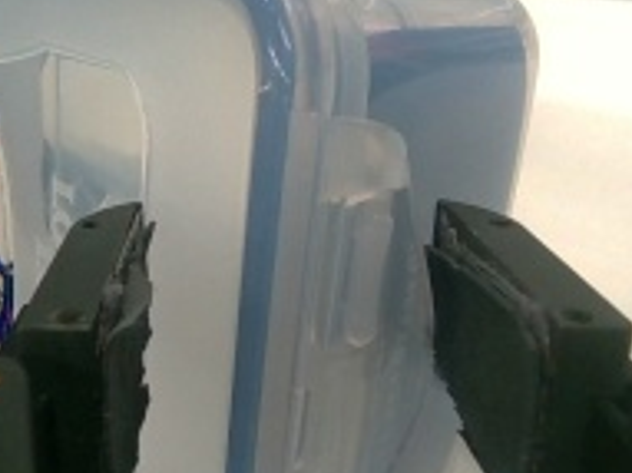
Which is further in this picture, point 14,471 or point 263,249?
point 263,249

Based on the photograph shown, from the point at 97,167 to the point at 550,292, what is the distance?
81mm

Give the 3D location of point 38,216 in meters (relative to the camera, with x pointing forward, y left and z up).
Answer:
(0.162, 0.065, 0.005)

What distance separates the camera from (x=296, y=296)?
0.284ft

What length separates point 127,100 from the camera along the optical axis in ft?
0.35

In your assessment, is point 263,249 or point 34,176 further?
point 34,176

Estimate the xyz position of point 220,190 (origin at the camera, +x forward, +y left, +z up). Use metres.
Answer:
(0.090, 0.012, 0.006)

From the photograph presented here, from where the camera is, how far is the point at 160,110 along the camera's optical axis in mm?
98

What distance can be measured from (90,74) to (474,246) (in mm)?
70

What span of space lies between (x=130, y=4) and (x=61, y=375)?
0.06m

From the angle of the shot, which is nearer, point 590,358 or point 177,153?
point 590,358

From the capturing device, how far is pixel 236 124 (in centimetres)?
8.6

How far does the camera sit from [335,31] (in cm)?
8.0

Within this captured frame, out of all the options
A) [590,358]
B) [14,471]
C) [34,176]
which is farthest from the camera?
[34,176]

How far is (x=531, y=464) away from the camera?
7.5cm

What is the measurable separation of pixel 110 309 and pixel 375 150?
0.04 m

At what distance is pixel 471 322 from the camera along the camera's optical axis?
8.8 cm

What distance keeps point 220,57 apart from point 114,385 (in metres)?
0.04

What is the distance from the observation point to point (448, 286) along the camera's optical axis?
9.4 cm

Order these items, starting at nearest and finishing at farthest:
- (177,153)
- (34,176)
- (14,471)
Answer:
1. (14,471)
2. (177,153)
3. (34,176)

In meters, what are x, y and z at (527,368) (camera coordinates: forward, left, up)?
(0.075, -0.021, -0.013)

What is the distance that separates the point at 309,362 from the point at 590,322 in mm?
33

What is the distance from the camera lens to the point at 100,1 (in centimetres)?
10.6
